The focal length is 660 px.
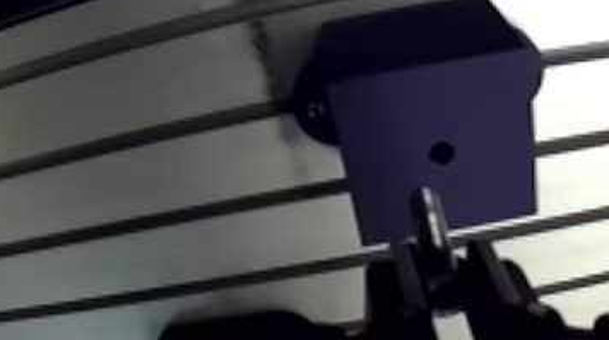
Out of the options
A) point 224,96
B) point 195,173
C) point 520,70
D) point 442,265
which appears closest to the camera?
point 442,265

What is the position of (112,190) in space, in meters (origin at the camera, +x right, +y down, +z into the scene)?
(-0.102, 0.010, 0.338)

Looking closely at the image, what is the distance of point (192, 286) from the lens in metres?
0.378

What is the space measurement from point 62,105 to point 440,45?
18.6 centimetres

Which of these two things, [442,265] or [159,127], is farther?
[159,127]

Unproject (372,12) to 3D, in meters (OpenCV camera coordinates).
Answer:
(0.030, -0.071, 0.288)

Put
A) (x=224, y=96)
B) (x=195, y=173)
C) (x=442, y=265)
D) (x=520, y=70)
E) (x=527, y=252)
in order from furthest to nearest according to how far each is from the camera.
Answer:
1. (x=527, y=252)
2. (x=195, y=173)
3. (x=224, y=96)
4. (x=520, y=70)
5. (x=442, y=265)

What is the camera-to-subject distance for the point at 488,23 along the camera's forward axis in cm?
24.9

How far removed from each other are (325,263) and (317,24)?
0.141 m

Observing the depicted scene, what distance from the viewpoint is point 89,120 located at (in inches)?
12.41

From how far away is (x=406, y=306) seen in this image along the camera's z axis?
138mm

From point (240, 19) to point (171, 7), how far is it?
1.24 inches

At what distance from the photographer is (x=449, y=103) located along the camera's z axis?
234 millimetres

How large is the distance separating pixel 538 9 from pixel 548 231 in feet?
0.431

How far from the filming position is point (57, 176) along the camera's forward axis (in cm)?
33.4

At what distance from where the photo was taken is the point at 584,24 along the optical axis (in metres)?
0.286

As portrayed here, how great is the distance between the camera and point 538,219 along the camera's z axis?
1.144ft

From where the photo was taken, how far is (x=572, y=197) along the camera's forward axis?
0.337 meters

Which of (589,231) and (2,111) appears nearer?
(2,111)

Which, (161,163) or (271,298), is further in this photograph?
(271,298)

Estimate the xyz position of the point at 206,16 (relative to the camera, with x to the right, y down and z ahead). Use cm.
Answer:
(-4.5, -7.1, 29.6)

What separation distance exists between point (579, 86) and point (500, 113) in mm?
95

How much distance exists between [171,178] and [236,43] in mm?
82
